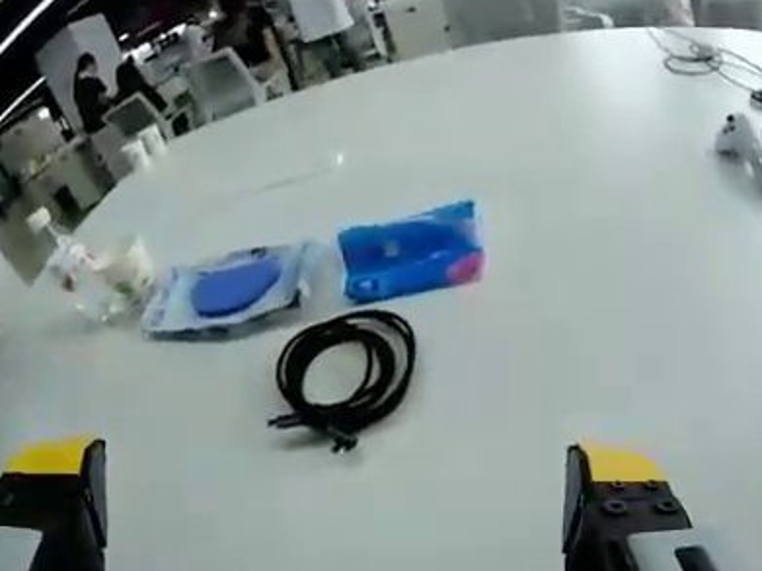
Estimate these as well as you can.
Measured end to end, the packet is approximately 127 mm.
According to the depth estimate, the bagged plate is 435 mm from the camera.
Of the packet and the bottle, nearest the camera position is the packet.
